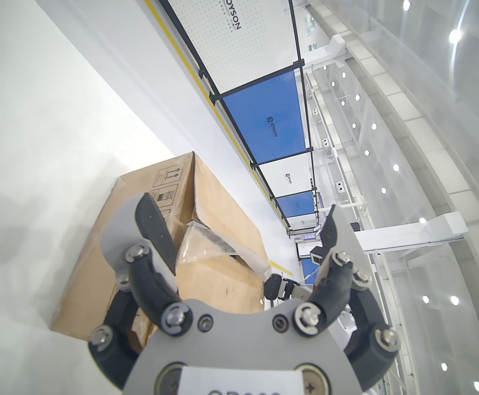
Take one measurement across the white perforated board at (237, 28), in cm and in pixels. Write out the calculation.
Real size ≈ 88.8 cm
Opposite edges: (194, 46), (286, 9)
Size in pixels = √((286 - 194)² + (46 - 9)²) = 99 px
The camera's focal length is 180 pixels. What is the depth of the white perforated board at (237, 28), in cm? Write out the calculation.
Depth = focal length × real size / size in pixels = 180 × 88.8 / 99 = 161.5 cm
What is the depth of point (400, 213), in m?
4.991
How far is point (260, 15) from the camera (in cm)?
146.9
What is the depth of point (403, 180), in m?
4.645
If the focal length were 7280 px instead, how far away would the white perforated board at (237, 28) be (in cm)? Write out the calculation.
Depth = focal length × real size / size in pixels = 7280 × 88.8 / 99 = 6529.9 cm
